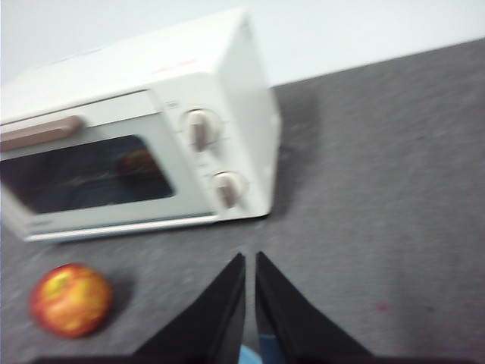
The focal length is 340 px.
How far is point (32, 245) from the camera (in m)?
0.52
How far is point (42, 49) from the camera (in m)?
0.70
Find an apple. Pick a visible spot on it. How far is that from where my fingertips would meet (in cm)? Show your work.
Where the fingertips would meet: at (251, 263), depth ≈ 12.3 cm
Apple: at (71, 299), depth ≈ 33.6 cm
Ahead = object depth - fingertip depth = 33.6 - 12.3 = 21.3 cm
Right of the fingertips ≈ -17.4 cm
Down from the fingertips ≈ 8.6 cm
Distance = √(ahead² + right² + down²) = √(21.3² + (-17.4)² + 8.6²) = 28.8 cm
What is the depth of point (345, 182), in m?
0.44
